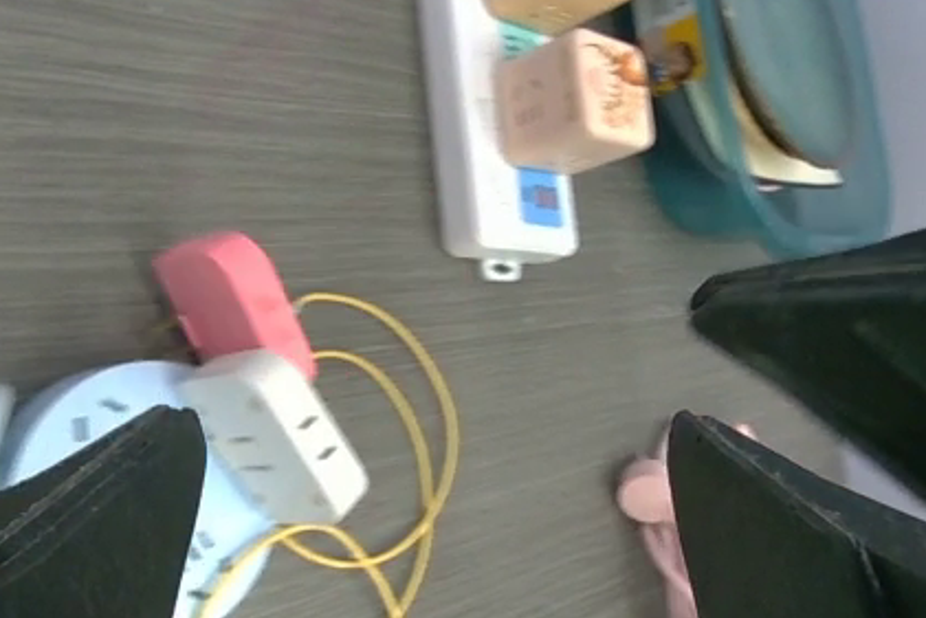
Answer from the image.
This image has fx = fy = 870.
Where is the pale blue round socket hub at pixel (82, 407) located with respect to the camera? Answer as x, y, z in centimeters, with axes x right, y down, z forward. (-12.4, 2.8, 28.7)
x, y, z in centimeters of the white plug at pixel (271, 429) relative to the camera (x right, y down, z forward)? (-5.9, 3.5, 28.1)
